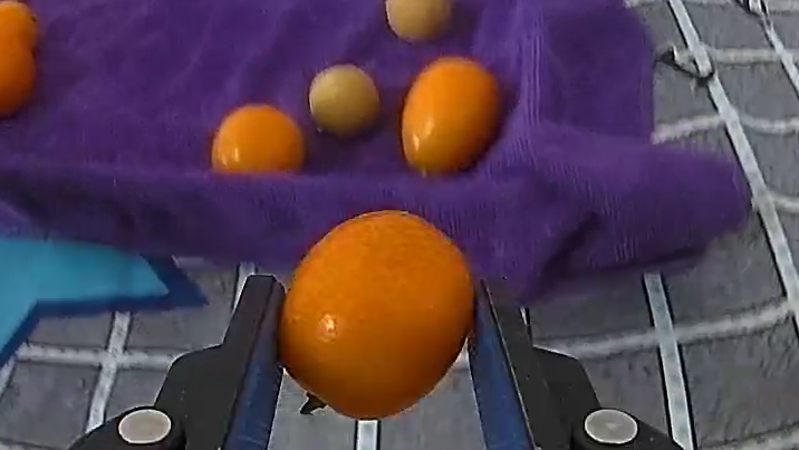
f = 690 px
Viewed in portrait after a clockwise quarter-turn, does the purple towel seen at [181, 3] lie toward the bottom or top?
A) bottom B) top
B
Is the left half of the image free of the part of the purple towel seen at [181, 3]?
A) yes B) no
B
